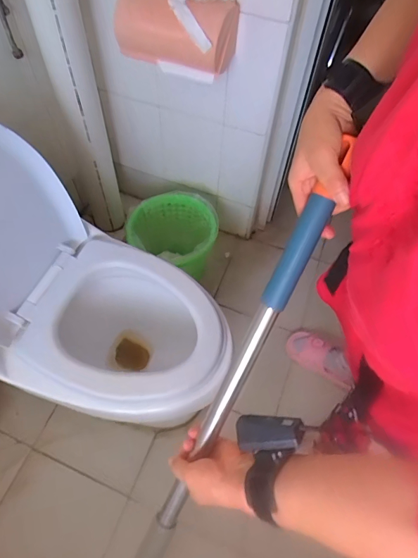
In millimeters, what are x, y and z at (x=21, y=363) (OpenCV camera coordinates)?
(-379, 167, 801)

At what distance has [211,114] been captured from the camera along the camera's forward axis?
1.055 metres

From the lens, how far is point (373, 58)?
0.395 metres

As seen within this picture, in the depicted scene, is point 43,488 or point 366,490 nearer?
point 366,490

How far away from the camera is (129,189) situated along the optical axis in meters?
1.419

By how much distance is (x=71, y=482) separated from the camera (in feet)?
3.673

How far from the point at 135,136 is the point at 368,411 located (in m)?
1.082

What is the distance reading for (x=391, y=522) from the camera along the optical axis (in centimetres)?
31.9

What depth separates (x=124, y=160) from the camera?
1325 mm

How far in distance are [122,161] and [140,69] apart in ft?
1.105

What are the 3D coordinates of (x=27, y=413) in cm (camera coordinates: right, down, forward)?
(-50.5, 36.7, 111.7)

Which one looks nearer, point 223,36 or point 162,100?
point 223,36

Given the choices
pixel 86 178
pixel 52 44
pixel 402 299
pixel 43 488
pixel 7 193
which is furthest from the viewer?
pixel 86 178

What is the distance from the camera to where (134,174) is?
138.9 cm

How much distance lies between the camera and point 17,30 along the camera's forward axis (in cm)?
88.0

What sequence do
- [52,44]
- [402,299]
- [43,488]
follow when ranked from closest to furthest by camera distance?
1. [402,299]
2. [52,44]
3. [43,488]

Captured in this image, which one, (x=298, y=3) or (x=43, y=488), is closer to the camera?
(x=298, y=3)

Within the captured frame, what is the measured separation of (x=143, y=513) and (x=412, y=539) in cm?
96.6

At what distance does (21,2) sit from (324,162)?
32.76 inches

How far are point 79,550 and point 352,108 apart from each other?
118.6 centimetres

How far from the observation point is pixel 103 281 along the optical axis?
97.2cm

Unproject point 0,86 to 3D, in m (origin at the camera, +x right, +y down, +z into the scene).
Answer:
(-0.505, -0.467, 0.898)

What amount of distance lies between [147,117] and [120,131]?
0.327 feet
